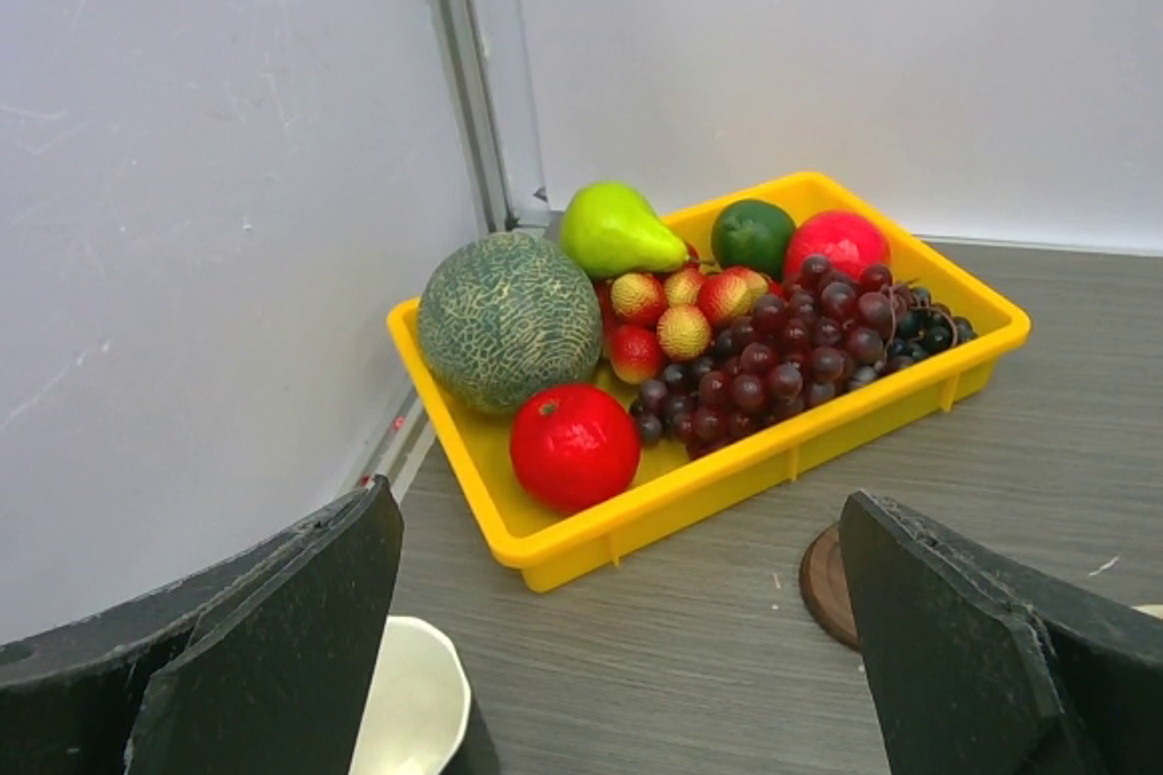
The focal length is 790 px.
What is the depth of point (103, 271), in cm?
35.8
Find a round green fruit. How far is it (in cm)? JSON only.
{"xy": [753, 231], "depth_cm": 57.9}
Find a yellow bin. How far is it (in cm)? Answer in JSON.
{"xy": [673, 493], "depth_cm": 42.9}
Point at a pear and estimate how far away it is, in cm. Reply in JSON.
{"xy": [611, 231], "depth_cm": 52.0}
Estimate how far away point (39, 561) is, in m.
0.34
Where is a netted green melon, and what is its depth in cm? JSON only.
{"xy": [509, 313], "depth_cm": 46.5}
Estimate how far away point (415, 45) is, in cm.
61.0
